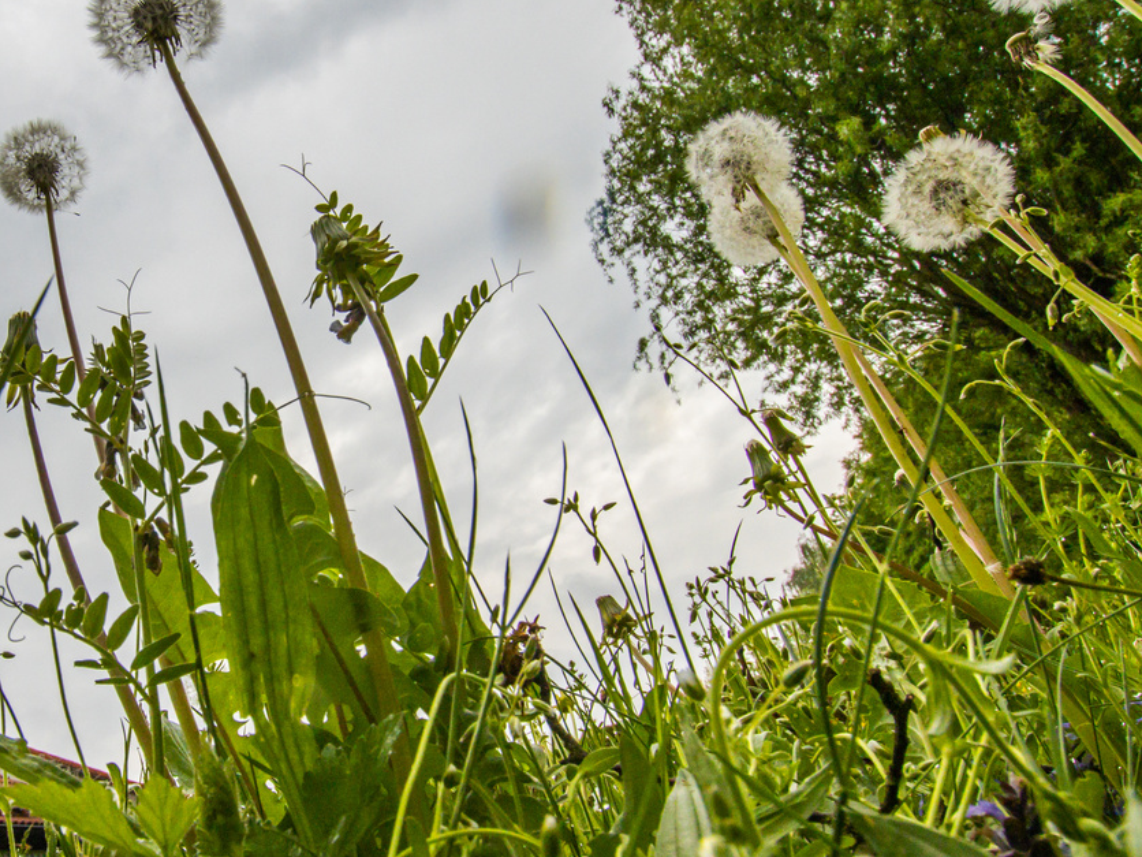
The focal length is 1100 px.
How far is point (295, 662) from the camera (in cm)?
33.7
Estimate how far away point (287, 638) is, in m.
0.333
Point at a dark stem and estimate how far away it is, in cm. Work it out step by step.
Position in the image: (302, 386)
Opposite edges: (165, 44), (409, 764)
Apparent size = sqrt((409 - 165)**2 + (764 - 44)**2) = 760 px
True size ~ 26.2 cm
Depth = focal length * true size / apparent size = 1100 * 26.2 / 760 = 37.9 cm
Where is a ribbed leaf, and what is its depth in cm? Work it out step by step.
Position in the image: (265, 607)
Opposite edges: (245, 442), (291, 803)
Apparent size = sqrt((291 - 245)**2 + (803 - 442)**2) = 364 px
True size ~ 10.8 cm
Depth = focal length * true size / apparent size = 1100 * 10.8 / 364 = 32.6 cm
